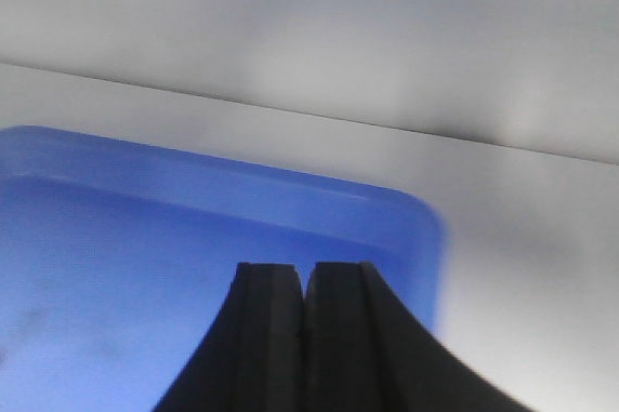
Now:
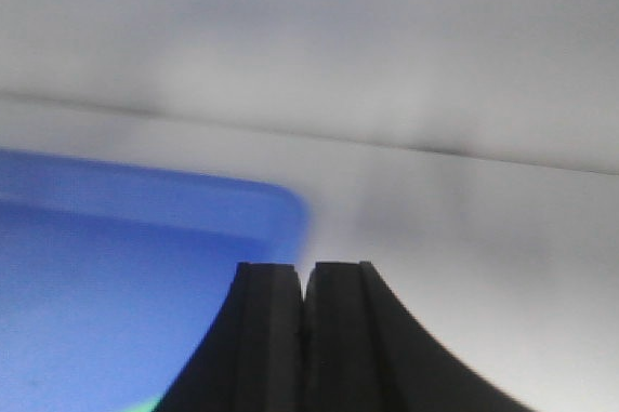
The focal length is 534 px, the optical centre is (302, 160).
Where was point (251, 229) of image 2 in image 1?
[373, 236]
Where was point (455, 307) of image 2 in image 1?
[599, 331]
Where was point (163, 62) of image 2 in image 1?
[259, 48]
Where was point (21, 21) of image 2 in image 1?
[113, 1]
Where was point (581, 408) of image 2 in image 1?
out of view
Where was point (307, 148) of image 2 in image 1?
[409, 143]
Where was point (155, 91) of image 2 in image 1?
[247, 77]
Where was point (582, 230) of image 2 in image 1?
out of view
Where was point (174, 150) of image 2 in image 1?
[273, 142]
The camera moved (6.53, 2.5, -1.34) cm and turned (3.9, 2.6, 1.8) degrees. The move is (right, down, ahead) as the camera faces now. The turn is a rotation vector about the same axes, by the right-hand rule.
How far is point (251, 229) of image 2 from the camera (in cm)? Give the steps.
Same point in image 1: (373, 236)
Lens distortion: small
Without the rotation = (373, 236) rotated by (-3.9, -2.6, -1.8) degrees = (352, 271)
Disparity in x = 352 − 251 = 101 px
Pixels from centre = 352 − 302 = 50 px
Depth = (focal length × move right − pixels from centre × move ahead) / disparity = (534 × 6.53 − 50 × (-1.34)) / 101 = (3487.02 − (-67)) / 101 = 3554.02 / 101 = 35.2 cm
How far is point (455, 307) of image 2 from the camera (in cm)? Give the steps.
Same point in image 1: (599, 331)
Lens distortion: small
Without the rotation = (599, 331) rotated by (-3.9, -2.6, -1.8) degrees = (580, 358)
Disparity in x = 580 − 455 = 125 px
Pixels from centre = 580 − 302 = 278 px
Depth = (focal length × move right − pixels from centre × move ahead) / disparity = (534 × 6.53 − 278 × (-1.34)) / 125 = (3487.02 − (-372.52)) / 125 = 3859.54 / 125 = 30.9 cm
